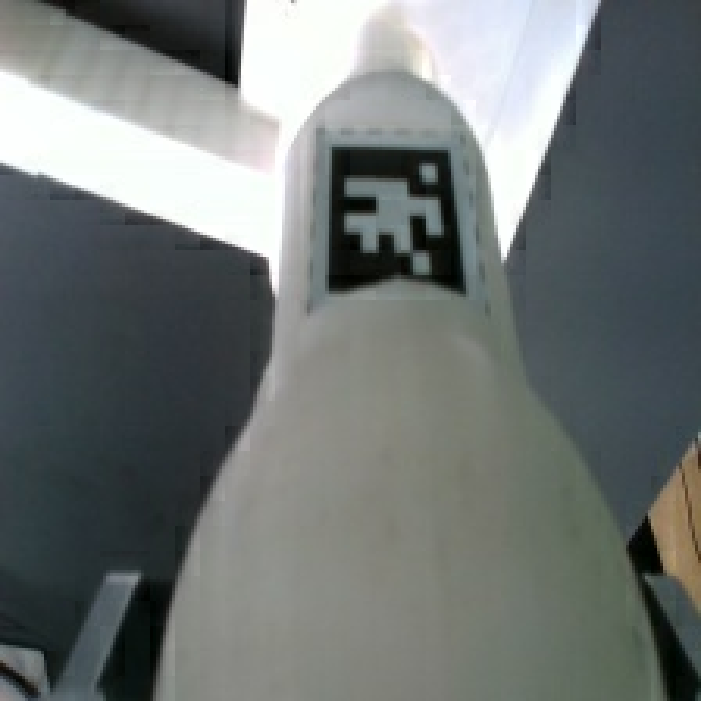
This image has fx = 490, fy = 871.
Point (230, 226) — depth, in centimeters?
18.0

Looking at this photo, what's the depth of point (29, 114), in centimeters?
16.1

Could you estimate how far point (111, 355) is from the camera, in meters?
0.245

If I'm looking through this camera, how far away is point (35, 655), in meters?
0.352

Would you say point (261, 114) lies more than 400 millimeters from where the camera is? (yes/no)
No.

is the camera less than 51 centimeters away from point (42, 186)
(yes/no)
Yes.

